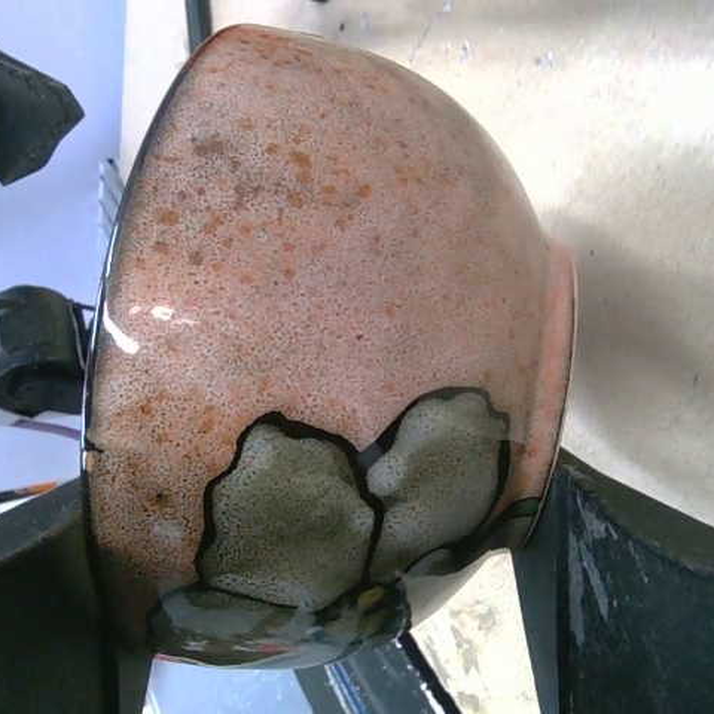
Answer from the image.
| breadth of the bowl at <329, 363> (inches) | 2.8 |
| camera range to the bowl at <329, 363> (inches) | 3.3 |
